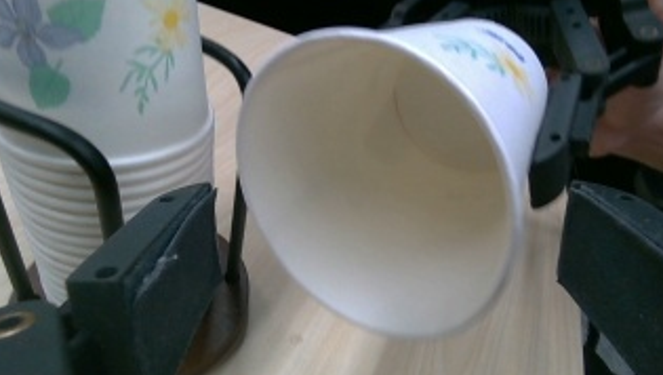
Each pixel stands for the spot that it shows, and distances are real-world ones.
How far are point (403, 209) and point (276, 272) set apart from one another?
0.14m

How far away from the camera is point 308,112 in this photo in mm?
124

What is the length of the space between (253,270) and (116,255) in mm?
202

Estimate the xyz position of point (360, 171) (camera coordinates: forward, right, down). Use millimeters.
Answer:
(147, 10, -5)

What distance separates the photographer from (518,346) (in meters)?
0.26

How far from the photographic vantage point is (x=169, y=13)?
0.14 m

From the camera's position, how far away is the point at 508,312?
0.917ft

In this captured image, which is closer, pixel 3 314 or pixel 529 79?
pixel 3 314

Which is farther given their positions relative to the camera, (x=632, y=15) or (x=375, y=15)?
(x=375, y=15)

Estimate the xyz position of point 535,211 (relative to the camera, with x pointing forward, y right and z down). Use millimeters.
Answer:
(381, 173, 21)

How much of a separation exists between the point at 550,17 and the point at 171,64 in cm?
14.4

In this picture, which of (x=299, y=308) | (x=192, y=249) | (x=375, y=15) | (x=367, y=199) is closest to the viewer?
(x=192, y=249)

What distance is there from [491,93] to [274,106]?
0.168ft

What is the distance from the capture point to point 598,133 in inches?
9.49

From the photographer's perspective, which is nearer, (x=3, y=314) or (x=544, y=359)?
(x=3, y=314)

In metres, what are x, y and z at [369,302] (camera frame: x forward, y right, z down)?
(0.124, 0.010, 0.031)

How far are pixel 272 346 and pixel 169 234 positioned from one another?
0.17 m

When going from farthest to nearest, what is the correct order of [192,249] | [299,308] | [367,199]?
1. [299,308]
2. [367,199]
3. [192,249]

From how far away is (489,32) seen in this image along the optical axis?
0.12 meters

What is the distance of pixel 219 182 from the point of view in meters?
0.33

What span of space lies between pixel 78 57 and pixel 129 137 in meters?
0.03

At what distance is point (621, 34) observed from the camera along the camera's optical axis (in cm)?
15.5

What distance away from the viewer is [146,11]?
0.13 metres
